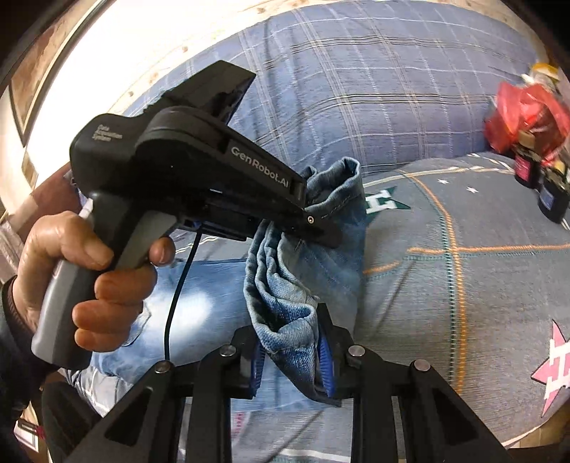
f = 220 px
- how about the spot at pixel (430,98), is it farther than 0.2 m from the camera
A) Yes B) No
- A
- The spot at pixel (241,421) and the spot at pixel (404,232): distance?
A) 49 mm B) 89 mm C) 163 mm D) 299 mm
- D
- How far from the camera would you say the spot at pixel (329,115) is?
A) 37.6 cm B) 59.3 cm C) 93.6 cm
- A
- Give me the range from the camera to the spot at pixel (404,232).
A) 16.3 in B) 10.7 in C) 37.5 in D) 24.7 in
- B
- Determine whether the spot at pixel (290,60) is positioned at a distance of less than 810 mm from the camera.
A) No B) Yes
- B
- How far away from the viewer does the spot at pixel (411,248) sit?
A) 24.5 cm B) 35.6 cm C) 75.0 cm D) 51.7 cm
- A
